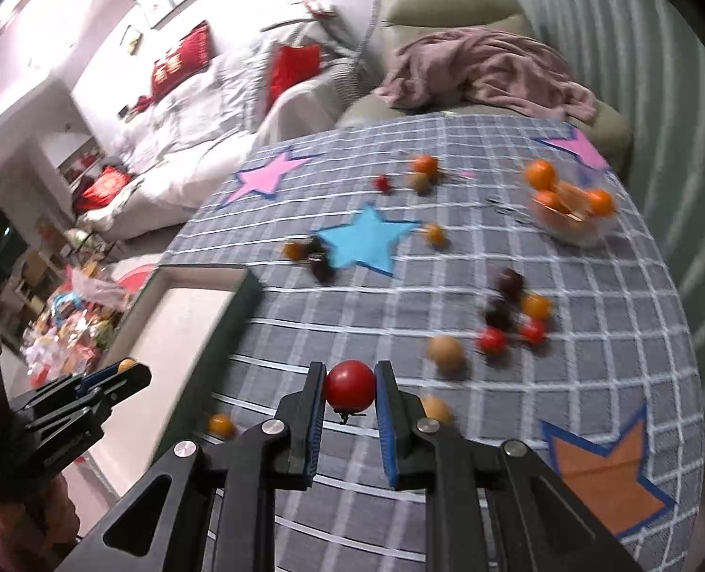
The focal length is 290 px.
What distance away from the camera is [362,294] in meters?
0.278

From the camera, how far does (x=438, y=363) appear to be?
0.651 ft

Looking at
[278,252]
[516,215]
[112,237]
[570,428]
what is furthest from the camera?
[112,237]

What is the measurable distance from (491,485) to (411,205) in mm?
328

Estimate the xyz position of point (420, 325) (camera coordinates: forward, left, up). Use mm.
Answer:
(239, -57, -33)

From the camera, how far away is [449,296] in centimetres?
24.8

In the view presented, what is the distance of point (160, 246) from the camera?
185.0cm

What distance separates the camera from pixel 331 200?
404 mm

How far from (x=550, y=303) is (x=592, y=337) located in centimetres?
5.2

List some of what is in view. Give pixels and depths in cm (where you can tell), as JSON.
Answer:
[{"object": "tray", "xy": [253, 283], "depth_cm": 30.6}, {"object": "clear glass bowl", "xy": [569, 212]}, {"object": "red tomato", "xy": [350, 385], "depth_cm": 10.0}, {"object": "grey checked cloth", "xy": [403, 278], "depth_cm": 27.6}]

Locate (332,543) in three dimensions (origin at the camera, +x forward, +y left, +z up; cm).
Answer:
(14.3, 1.3, -17.7)

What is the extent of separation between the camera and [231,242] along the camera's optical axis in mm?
418

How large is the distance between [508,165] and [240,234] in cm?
41.5

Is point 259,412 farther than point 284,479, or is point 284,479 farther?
point 259,412

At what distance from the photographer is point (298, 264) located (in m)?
0.334

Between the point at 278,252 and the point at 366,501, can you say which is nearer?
the point at 366,501

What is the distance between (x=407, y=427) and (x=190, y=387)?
0.753 ft

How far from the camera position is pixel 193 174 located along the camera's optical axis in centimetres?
124.1
